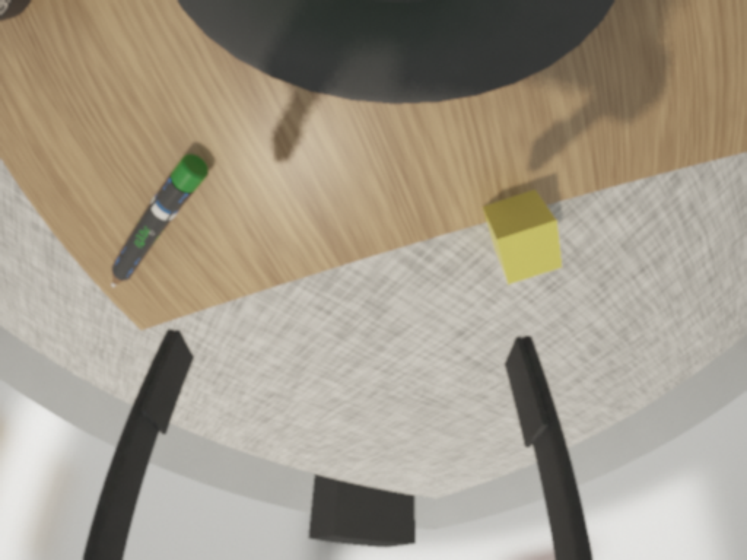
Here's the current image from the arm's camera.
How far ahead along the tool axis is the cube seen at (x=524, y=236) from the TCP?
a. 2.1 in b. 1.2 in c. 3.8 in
a.
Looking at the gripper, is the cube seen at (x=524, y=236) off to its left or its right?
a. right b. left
a.
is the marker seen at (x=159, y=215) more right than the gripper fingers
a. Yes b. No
b.
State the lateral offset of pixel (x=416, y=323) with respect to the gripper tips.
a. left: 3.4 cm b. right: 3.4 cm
b.
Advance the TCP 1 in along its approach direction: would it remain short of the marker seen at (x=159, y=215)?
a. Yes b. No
a.
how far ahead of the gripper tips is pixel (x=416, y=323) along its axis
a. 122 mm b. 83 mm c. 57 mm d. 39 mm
b.
